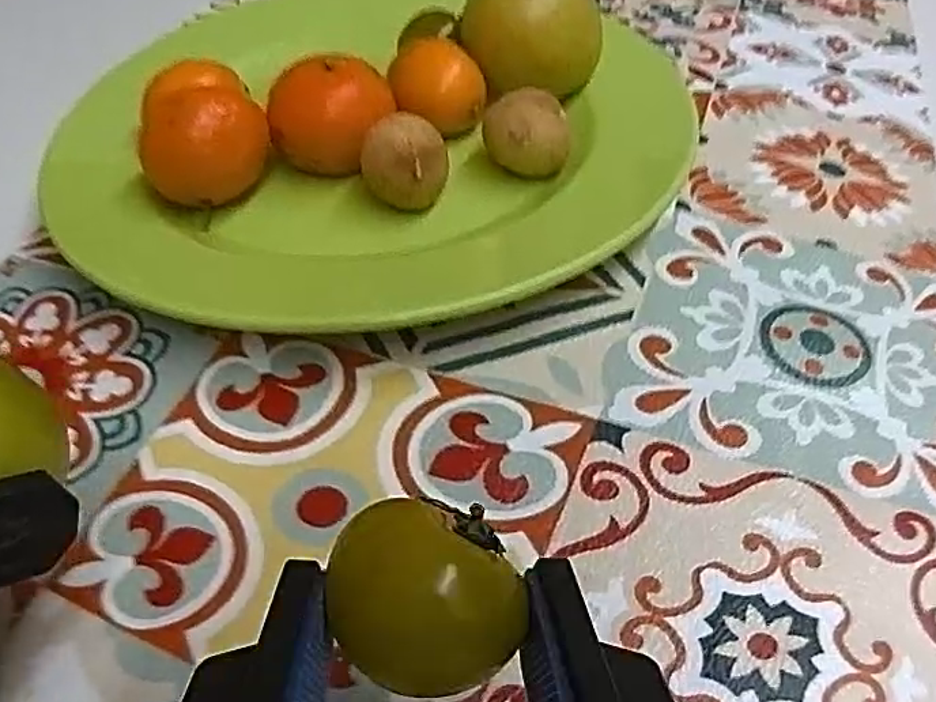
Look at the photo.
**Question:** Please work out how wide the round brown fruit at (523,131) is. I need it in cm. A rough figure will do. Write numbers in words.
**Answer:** Three centimetres

